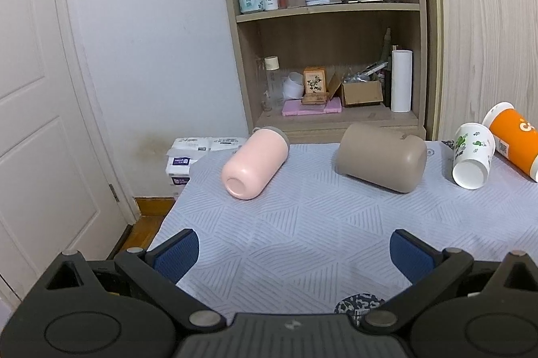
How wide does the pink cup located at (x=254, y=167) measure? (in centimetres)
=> 6.2 cm
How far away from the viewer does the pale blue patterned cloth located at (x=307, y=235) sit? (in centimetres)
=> It's about 33.3 cm away.
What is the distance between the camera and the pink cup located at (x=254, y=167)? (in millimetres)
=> That's 384 mm.
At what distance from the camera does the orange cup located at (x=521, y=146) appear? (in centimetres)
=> 35.8 cm from the camera.
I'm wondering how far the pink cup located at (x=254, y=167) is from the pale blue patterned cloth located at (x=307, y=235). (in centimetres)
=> Just about 11.2 cm.
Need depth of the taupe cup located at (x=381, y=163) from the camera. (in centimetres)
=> 36.0 cm.
